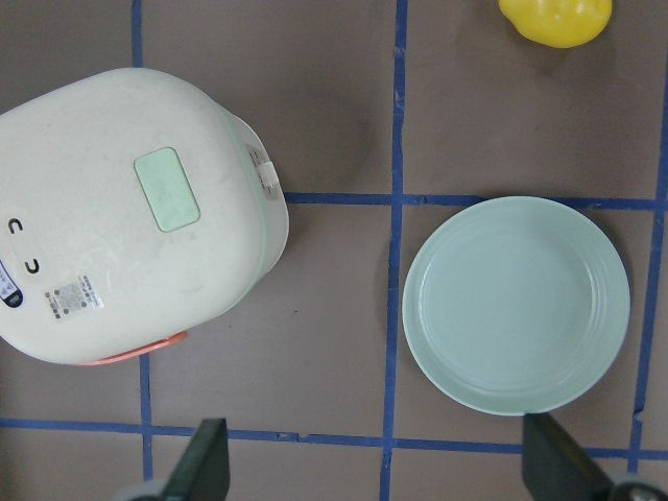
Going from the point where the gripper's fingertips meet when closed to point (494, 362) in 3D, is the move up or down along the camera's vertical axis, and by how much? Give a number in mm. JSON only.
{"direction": "down", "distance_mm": 51}

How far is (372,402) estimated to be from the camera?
48.2 cm

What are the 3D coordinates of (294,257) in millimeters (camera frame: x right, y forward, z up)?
(-44, 469, -10)

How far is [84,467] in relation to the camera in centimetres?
50.9

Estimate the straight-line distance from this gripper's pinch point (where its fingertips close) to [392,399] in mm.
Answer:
336

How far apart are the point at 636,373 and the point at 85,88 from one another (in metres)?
0.516

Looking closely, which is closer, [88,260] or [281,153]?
[88,260]

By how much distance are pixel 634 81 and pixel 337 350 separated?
14.49 inches

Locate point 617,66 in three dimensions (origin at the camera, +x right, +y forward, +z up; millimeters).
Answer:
(247, 429, 162)

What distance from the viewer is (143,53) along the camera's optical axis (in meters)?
0.454

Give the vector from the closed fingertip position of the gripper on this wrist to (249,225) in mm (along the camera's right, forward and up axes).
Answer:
(-65, 132, 73)

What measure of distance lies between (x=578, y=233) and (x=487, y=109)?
139 millimetres

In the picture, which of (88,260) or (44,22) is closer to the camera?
(88,260)

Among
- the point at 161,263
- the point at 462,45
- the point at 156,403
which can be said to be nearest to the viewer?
the point at 161,263

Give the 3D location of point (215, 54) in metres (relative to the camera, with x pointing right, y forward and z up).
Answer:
(-0.116, 0.450, 0.180)

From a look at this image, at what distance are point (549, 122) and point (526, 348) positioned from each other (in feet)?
0.692

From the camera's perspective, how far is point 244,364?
0.485 m

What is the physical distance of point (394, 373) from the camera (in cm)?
47.7

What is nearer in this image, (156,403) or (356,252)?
(356,252)

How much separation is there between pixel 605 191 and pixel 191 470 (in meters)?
0.444

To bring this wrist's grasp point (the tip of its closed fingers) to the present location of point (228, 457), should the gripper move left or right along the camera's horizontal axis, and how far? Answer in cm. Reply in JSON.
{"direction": "left", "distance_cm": 4.5}

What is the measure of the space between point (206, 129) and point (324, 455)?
1.170 ft

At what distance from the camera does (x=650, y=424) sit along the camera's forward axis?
467mm

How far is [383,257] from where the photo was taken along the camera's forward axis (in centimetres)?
46.4

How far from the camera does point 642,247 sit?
447mm

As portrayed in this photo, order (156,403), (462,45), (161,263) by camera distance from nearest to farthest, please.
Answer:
(161,263)
(462,45)
(156,403)

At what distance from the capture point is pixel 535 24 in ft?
1.297
